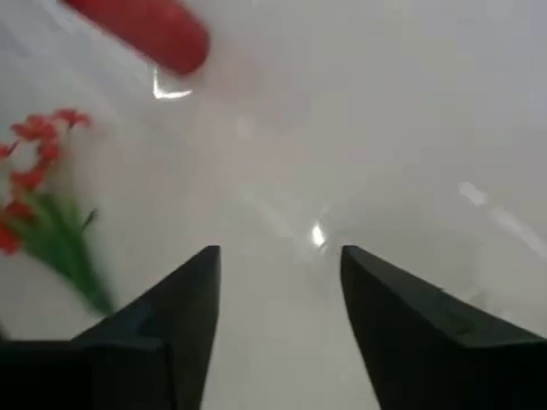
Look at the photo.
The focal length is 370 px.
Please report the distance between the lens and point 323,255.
about 0.282 m
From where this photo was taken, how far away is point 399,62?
about 0.267 m
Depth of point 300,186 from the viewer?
about 0.288 m
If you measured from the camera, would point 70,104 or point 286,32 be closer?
point 286,32
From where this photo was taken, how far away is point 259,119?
about 0.300 m
